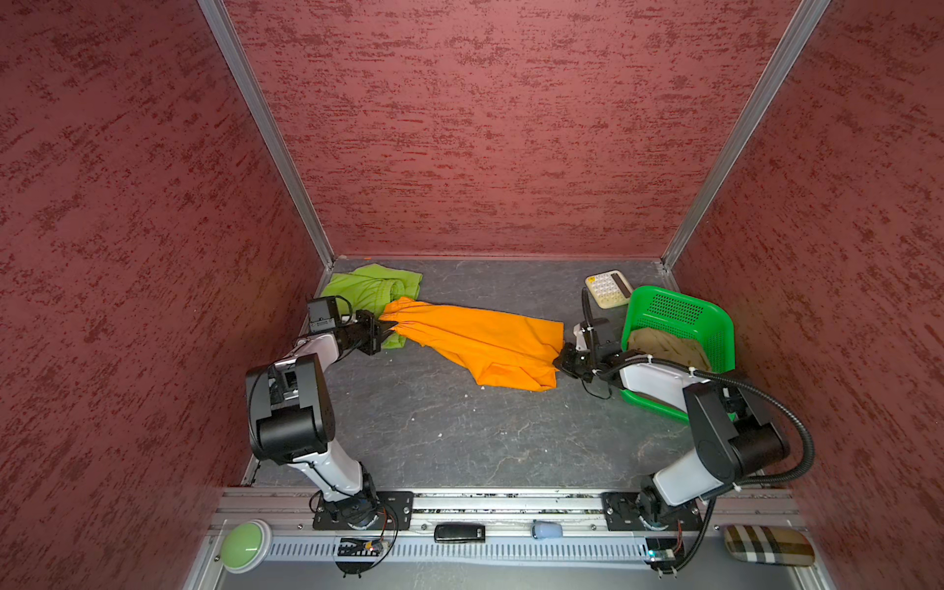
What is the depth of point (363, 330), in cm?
85.0
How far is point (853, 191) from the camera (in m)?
0.657
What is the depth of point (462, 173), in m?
1.020
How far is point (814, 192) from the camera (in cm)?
74.2
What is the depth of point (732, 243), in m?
0.982
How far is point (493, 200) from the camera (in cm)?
109.8
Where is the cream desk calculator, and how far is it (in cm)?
(609, 289), 113.9 cm
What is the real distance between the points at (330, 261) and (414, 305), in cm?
45.5
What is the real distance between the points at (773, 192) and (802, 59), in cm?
28.0
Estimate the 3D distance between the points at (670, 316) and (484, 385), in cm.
60.4
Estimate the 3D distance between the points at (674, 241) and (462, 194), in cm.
73.5
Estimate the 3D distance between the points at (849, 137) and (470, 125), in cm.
77.2
